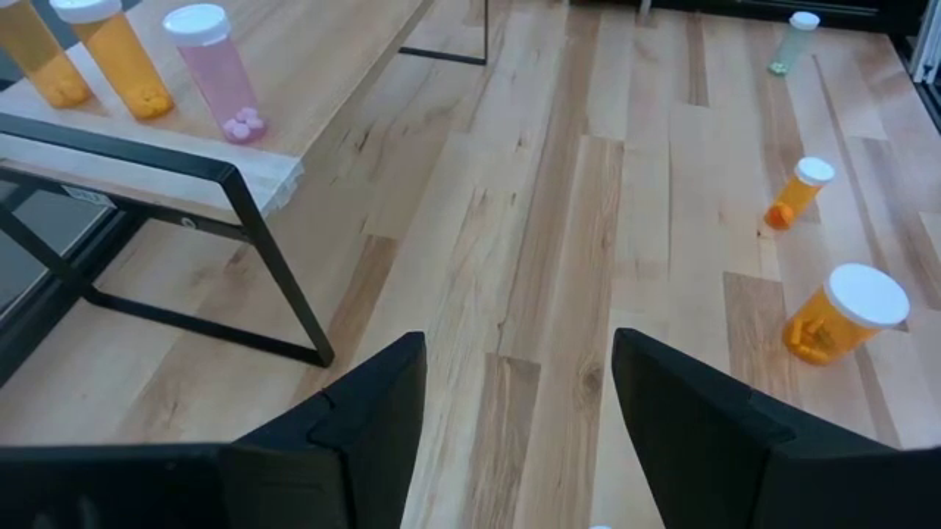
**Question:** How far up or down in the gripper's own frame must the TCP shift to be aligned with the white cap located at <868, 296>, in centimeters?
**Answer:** down 6.1 cm

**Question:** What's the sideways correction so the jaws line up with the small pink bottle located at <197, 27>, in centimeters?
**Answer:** left 13.2 cm

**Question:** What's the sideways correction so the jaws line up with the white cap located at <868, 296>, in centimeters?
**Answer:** right 23.6 cm

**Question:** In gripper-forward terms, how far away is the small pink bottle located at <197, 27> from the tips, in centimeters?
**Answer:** 13.2 cm

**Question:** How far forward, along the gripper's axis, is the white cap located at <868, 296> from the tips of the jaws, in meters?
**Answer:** 0.177 m

